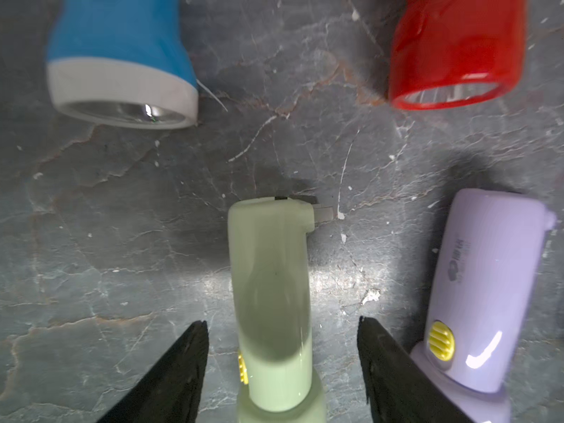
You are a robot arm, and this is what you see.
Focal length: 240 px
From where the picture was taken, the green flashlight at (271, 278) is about 0.100 m away.
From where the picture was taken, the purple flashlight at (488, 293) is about 0.107 m away.
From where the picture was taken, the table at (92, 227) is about 0.127 m away.
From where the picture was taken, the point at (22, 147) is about 0.118 m away.
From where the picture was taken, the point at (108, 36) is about 0.073 m away.
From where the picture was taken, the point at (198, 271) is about 0.134 m away.
